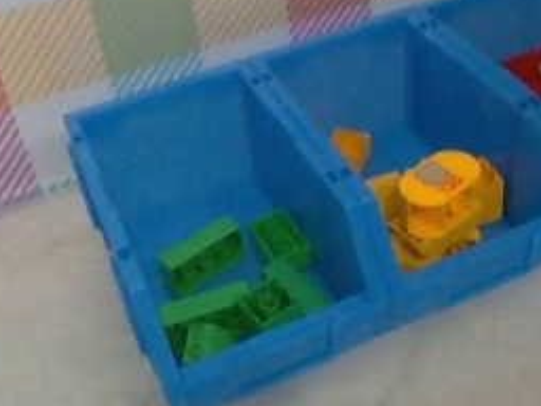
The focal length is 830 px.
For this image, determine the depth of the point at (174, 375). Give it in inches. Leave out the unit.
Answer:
19.9
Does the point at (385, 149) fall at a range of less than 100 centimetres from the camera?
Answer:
Yep
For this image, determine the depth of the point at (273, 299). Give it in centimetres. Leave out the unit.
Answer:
57.0
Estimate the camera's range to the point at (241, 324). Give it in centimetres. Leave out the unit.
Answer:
57.6
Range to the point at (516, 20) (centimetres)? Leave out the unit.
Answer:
73.1
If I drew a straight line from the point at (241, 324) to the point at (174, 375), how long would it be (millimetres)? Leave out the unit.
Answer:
81
